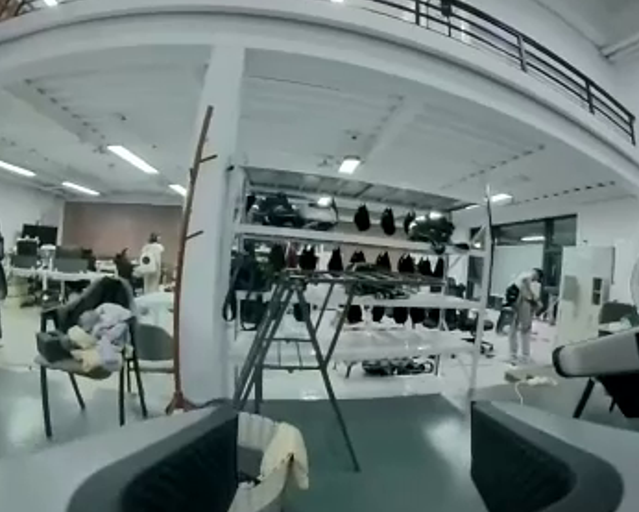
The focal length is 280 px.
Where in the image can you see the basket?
(253, 479)

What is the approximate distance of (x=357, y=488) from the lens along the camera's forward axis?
3.124 feet

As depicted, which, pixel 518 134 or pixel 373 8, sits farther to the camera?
pixel 518 134

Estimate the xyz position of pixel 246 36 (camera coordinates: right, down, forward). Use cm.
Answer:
(-55.7, -156.0, 171.2)

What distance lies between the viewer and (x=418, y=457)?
1.14 m

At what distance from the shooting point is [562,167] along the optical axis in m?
3.06

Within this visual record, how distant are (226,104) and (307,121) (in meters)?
1.73

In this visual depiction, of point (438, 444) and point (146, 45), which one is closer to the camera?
point (438, 444)

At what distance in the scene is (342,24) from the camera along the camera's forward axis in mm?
1741

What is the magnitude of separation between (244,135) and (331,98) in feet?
5.02

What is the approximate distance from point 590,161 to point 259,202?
3.68m

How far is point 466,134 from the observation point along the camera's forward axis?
294.1 cm

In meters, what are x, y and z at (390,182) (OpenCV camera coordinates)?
(0.503, -0.538, 1.932)

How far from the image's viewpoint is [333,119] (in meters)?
3.12

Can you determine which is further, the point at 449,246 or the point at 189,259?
the point at 449,246

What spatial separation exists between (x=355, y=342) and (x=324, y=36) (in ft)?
7.76

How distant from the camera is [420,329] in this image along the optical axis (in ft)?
8.43

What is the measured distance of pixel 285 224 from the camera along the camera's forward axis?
1.92 m
